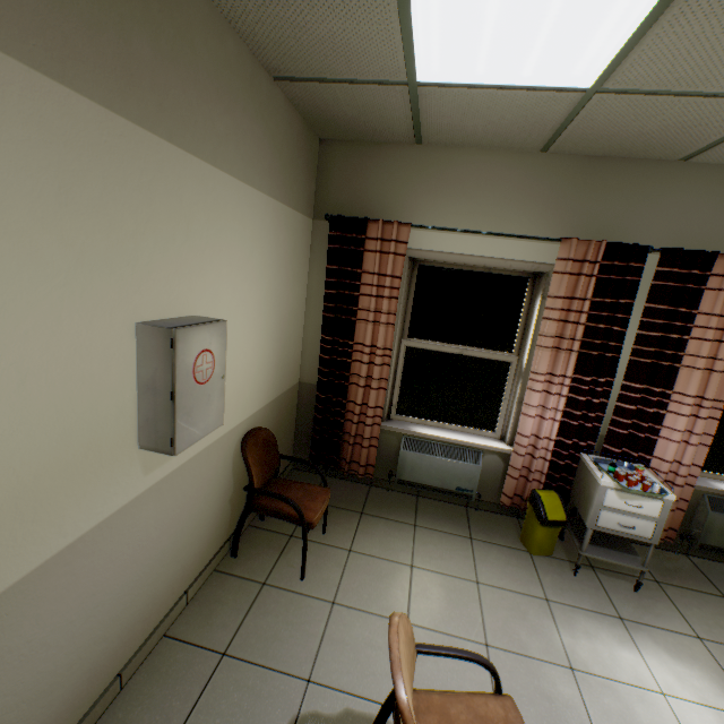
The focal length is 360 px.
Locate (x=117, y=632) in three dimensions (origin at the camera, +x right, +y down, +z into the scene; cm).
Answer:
(-118, 130, 174)

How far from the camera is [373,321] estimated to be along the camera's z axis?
3361 mm

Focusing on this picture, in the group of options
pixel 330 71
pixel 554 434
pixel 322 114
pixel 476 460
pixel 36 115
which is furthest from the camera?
pixel 476 460

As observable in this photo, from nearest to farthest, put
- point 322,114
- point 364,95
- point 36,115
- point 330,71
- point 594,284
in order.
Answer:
point 36,115
point 330,71
point 364,95
point 322,114
point 594,284

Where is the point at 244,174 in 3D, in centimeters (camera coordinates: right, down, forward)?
(-71, -113, 219)

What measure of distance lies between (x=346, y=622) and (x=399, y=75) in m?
3.34

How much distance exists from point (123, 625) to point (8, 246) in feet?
5.87

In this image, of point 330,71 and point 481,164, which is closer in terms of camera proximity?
point 330,71

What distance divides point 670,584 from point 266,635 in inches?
127

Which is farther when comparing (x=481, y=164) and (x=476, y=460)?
(x=476, y=460)

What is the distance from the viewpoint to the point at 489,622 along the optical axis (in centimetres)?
243

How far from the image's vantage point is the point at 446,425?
12.1ft

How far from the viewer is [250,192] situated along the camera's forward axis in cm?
228

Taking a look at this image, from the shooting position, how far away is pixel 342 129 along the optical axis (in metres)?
2.98

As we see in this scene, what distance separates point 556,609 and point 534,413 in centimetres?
146

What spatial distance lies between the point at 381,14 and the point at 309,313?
7.72ft

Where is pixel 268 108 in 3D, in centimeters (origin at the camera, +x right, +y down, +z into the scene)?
(-60, -163, 233)

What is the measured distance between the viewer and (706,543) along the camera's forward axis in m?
3.22

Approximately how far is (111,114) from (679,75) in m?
2.56

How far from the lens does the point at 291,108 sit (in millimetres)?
2637

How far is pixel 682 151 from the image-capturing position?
260 centimetres

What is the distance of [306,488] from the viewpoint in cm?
289

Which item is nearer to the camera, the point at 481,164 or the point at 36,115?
the point at 36,115
